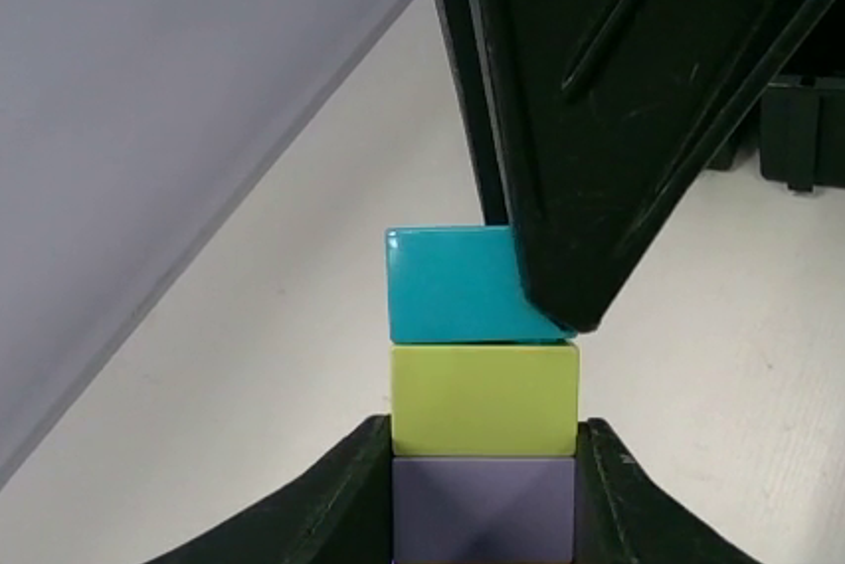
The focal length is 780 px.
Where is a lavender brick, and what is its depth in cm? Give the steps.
Location: (468, 511)
Edges: (482, 460), (482, 563)
Size in the image = 563 - 460 = 103 px
True size: about 1.8 cm
Distance = focal length * true size / size in the image = 780 * 1.8 / 103 = 13.6 cm
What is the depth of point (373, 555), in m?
0.125
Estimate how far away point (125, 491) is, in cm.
46.2
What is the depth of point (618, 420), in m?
0.401
